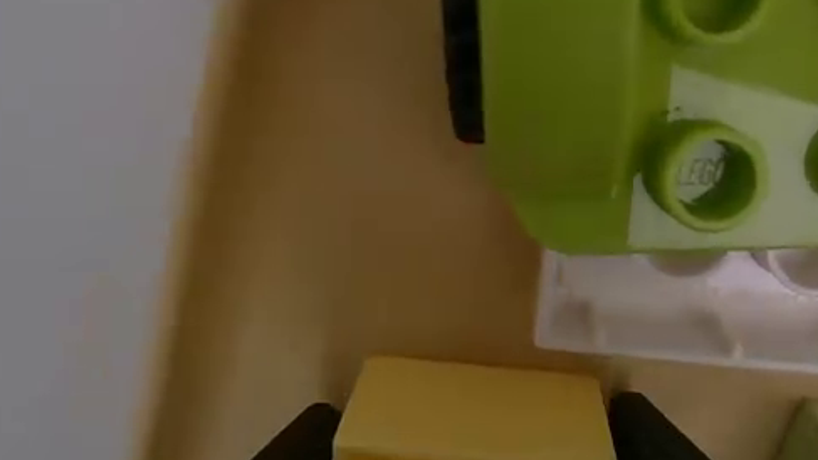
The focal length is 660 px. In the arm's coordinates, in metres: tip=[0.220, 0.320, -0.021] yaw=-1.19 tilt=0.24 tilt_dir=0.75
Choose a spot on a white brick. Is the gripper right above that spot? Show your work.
White brick: at (795, 326)
Going straight down, the gripper lands at: (476, 435)
Offset right in the picture ≈ 0.044 m
Offset up in the picture ≈ 0.017 m
Picture right, in the arm's axes = (cos(yaw), sin(yaw)) = (cos(-1.19), sin(-1.19)) = (0.372, -0.928)
Picture up, in the arm's axes = (-sin(yaw), cos(yaw)) = (0.928, 0.372)
Move = offset right · picture right + offset up · picture up = 0.044 · (0.372, -0.928) + 0.017 · (0.928, 0.372) = (0.032, -0.035) m
New position = tip + move = (0.220, 0.320) + (0.032, -0.035) = (0.252, 0.285) m
Distance to move = √(0.032² + (-0.035)²) = 0.047 m
Lined up (within 0.02 m)? 0.047 ≥ 0.02, so no
